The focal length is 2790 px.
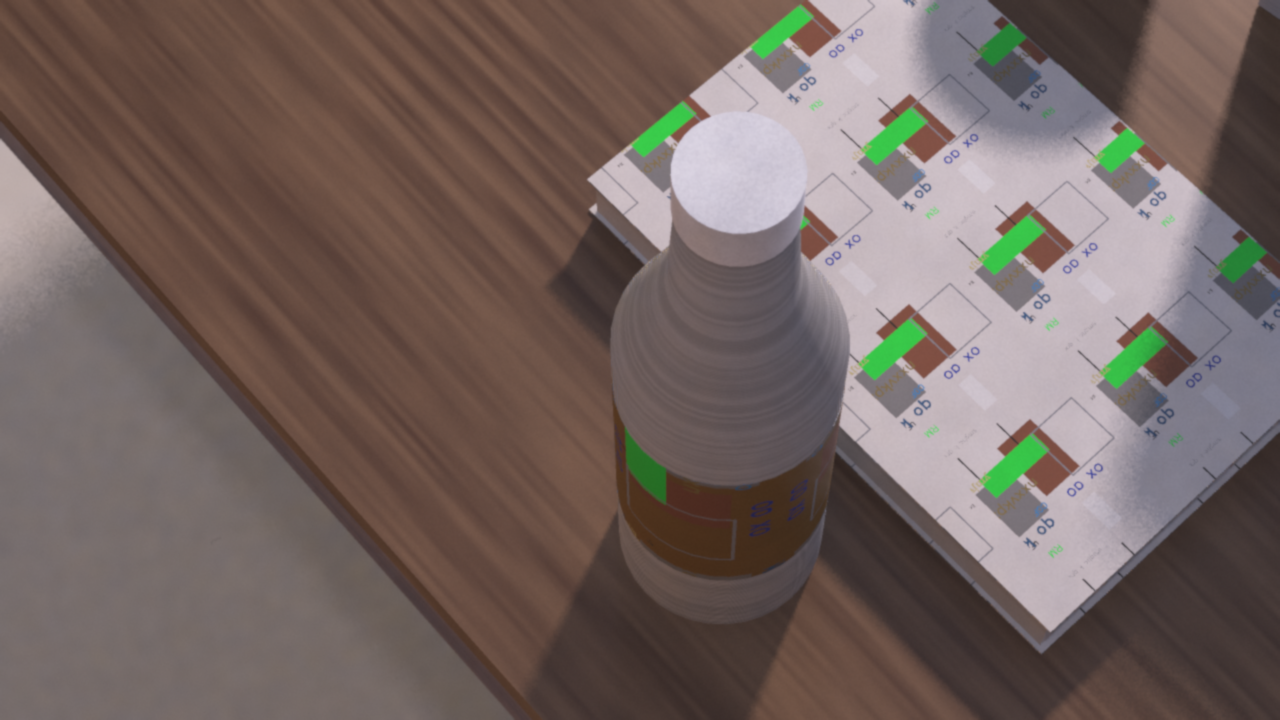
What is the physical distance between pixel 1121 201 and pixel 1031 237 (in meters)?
0.03

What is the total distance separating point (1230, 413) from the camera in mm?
813

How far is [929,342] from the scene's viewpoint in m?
0.82

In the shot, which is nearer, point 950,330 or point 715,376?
point 715,376

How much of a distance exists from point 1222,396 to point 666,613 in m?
0.17

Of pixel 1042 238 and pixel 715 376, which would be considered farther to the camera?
pixel 1042 238

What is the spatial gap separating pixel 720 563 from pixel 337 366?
151 mm

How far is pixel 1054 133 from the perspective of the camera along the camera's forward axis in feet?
2.79

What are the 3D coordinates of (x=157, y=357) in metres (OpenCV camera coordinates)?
(-0.269, -0.001, 1.556)

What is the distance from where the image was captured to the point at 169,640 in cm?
149.1

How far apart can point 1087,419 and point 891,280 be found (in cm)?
7.1

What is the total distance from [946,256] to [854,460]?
0.07m

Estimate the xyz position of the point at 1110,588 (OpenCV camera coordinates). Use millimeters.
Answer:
(137, 67, 814)

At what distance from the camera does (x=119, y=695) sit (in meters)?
1.48

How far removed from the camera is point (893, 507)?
2.704ft

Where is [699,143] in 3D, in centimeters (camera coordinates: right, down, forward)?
(1.3, -4.8, 61.4)

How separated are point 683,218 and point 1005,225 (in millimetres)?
246

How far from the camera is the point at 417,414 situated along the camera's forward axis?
2.751 feet

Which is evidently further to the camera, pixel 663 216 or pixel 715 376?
pixel 663 216

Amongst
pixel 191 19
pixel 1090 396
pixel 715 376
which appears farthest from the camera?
pixel 191 19

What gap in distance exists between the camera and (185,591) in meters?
1.50

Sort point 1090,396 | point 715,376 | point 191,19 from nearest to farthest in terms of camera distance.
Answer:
point 715,376 → point 1090,396 → point 191,19

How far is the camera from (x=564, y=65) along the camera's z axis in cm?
88.5
